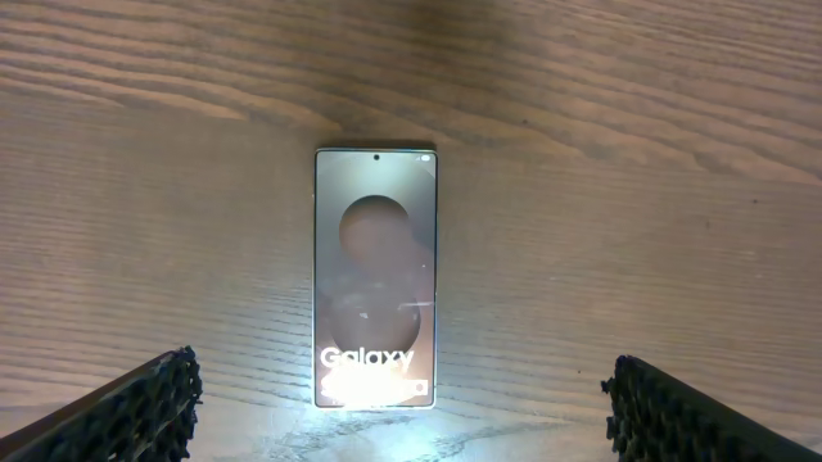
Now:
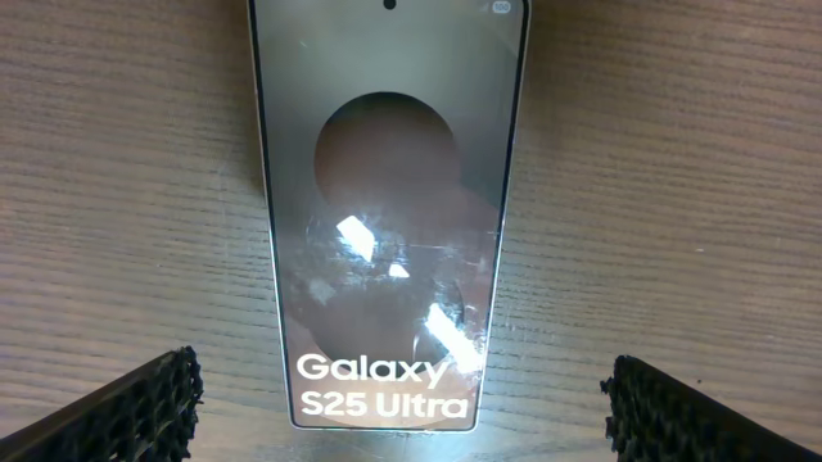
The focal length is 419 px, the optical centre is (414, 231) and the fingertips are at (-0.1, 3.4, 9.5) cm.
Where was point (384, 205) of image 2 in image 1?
[374, 253]
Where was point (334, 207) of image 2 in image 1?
[349, 254]
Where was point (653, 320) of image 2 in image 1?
[537, 326]
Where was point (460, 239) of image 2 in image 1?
[415, 272]
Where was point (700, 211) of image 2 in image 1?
[546, 255]
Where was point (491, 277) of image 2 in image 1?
[434, 296]
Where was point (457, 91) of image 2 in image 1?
[409, 195]
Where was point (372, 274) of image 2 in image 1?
[368, 294]
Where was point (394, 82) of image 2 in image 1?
[380, 190]
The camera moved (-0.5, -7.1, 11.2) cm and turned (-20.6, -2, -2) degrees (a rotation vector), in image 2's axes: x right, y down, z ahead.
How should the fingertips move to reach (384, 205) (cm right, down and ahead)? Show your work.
Match in image 1: (374, 253)
Lens distortion: small
With the camera's turn undone = (374, 253) rotated by (20.6, 2, 2) degrees = (389, 97)
Disparity in y = 97 - 205 = -108 px
Pixels from centre = 97 - 231 = -134 px
Depth = (focal length × move down - pixels from centre × move ahead) / disparity = (419 × (-7.1) - (-134) × 11.2) / (-108) = (-2974.9 - (-1500.8)) / (-108) = -1474.1 / (-108) = 13.6 cm
Right of the camera = (x - centre x) × depth / focal length = (384 - 414) × 13.6 / 419 = -1.0 cm
Down from the camera = (y - centre y) × depth / focal length = (205 - 231) × 13.6 / 419 = -0.8 cm
From the fingertips = (right, down, depth) - fingertips = (-1.0, -0.8, 13.6) - (-0.1, 3.4, 9.5) = (-0.9, -4.2, 4.1) cm
Between the fingers? no
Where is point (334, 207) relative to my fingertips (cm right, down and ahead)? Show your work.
Match in image 1: (349, 254)
Lens distortion: small
With the camera's turn undone = (349, 254) rotated by (20.6, 2, 2) degrees = (363, 97)
Disparity in y = 97 - 207 = -110 px
Pixels from centre = 97 - 231 = -134 px
Depth = (focal length × move down - pixels from centre × move ahead) / disparity = (419 × (-7.1) - (-134) × 11.2) / (-110) = (-2974.9 - (-1500.8)) / (-110) = -1474.1 / (-110) = 13.4 cm
Right of the camera = (x - centre x) × depth / focal length = (334 - 414) × 13.4 / 419 = -2.6 cm
Down from the camera = (y - centre y) × depth / focal length = (207 - 231) × 13.4 / 419 = -0.8 cm
From the fingertips = (right, down, depth) - fingertips = (-2.6, -0.8, 13.4) - (-0.1, 3.4, 9.5) = (-2.5, -4.2, 3.9) cm
Between the fingers? no
